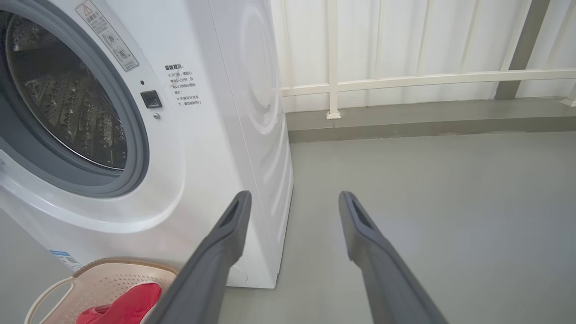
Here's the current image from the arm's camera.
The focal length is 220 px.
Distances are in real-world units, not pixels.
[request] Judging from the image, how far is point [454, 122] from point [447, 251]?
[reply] ~64.6 cm
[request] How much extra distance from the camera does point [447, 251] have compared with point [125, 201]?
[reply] ~11.5 cm
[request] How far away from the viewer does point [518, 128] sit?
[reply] ~88.4 cm
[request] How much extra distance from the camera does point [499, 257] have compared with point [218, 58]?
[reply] ~21.6 cm
